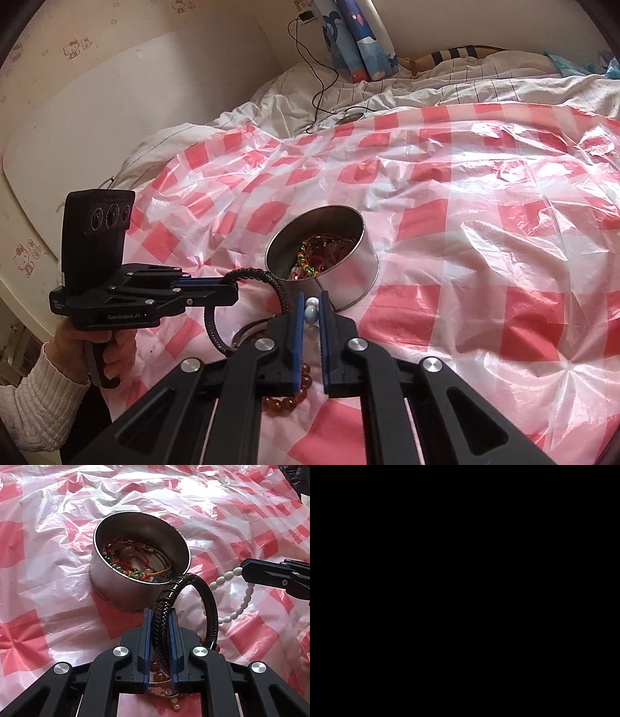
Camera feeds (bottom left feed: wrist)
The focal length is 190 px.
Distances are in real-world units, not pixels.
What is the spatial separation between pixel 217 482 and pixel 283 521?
24.6 centimetres

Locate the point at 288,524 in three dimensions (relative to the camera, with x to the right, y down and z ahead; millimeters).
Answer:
(434, -201, 487)

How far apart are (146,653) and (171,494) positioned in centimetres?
33.9

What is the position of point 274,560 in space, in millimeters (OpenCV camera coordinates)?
(251, -57, 347)

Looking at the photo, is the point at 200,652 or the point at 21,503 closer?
the point at 200,652

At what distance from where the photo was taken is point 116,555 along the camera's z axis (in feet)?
0.652

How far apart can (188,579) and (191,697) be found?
0.112 meters

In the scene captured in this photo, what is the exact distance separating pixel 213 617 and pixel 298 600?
0.761 ft

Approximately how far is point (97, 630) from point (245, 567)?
143 millimetres

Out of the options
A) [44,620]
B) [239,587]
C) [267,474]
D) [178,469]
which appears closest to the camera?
[44,620]

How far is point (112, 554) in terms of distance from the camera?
0.196 metres

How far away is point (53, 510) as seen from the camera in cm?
20.7

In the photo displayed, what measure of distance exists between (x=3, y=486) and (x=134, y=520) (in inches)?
8.59

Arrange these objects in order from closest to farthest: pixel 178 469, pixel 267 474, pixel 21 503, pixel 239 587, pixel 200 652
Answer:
pixel 200 652 → pixel 21 503 → pixel 239 587 → pixel 178 469 → pixel 267 474

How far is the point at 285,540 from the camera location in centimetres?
36.4

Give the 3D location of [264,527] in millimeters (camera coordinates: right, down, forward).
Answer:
(244, -134, 358)

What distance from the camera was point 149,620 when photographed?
0.109 metres

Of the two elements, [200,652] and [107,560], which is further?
[107,560]

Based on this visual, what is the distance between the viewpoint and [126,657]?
0.078 metres

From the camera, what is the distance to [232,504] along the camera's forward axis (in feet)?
1.173

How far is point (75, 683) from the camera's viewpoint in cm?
6.7

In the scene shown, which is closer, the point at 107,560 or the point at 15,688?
the point at 15,688

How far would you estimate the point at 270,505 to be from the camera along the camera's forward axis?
51.1 centimetres
